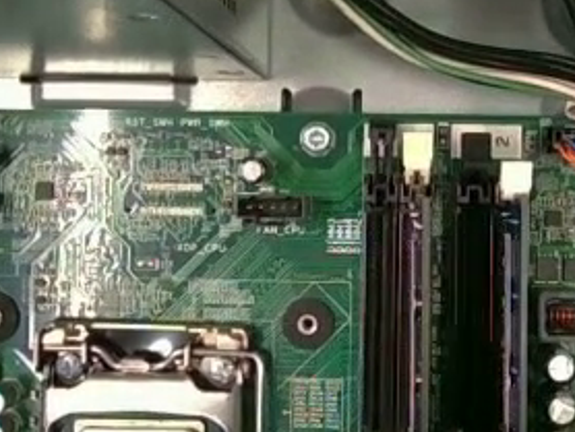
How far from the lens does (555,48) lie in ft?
0.631

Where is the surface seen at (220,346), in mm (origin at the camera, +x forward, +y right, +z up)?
(195, -15, -30)

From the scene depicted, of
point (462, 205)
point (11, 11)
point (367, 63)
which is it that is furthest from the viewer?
point (367, 63)

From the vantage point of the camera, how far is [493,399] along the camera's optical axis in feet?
0.577

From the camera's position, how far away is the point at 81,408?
197 mm

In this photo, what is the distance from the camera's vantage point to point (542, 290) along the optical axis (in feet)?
0.600

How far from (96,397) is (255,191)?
0.194 feet

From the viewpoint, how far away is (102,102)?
203 mm

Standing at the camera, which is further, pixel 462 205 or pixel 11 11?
pixel 462 205

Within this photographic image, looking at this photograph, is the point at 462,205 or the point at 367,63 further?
the point at 367,63

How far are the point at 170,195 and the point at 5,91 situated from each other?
1.98 inches

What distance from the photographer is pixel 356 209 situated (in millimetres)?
192

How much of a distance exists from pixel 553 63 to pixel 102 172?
0.109 metres

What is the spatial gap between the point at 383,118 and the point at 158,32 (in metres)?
0.067

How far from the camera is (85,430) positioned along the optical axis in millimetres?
196

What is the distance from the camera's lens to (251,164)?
7.24 inches

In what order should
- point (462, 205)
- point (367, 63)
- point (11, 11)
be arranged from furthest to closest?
point (367, 63) > point (462, 205) > point (11, 11)

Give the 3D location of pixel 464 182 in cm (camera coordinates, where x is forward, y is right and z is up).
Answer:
(17.8, 3.9, 0.7)

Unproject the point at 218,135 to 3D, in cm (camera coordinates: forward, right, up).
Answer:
(19.6, -1.6, 1.9)

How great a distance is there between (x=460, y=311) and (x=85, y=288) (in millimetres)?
88

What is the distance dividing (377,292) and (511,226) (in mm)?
35

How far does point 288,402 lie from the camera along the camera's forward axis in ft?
0.641
